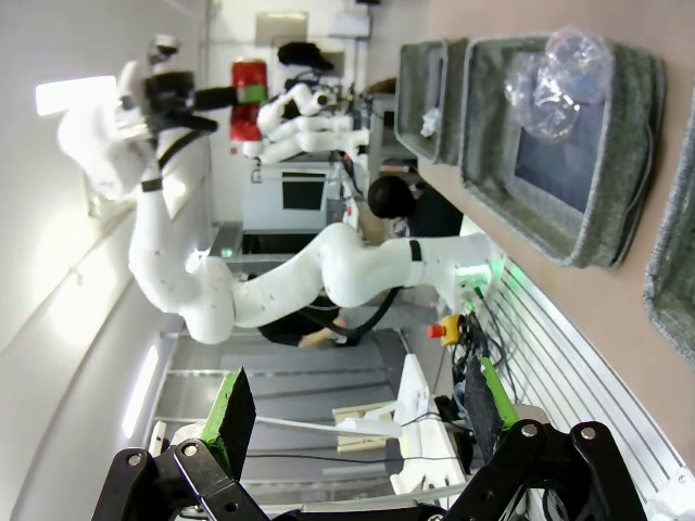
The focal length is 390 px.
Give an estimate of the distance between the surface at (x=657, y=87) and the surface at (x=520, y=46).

0.2 metres.

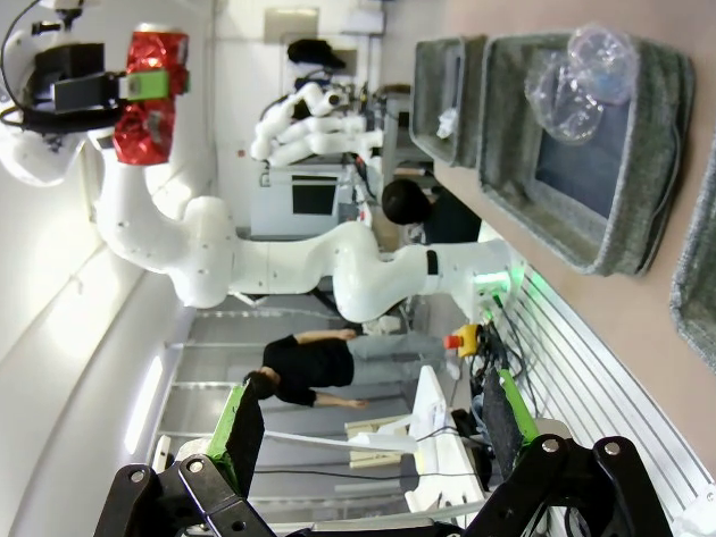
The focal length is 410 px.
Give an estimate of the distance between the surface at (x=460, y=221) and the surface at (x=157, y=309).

2.8 metres.

